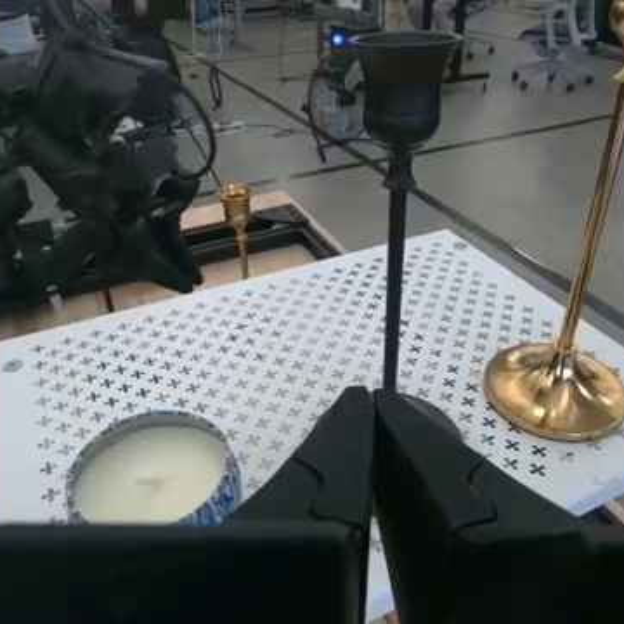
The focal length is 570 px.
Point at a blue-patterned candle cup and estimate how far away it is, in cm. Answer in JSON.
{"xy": [153, 475], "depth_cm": 20.2}
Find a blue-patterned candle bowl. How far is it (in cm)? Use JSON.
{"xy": [219, 501], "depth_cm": 19.3}
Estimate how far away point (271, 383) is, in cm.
29.2
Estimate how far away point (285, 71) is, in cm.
452.0
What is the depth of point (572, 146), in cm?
332.8
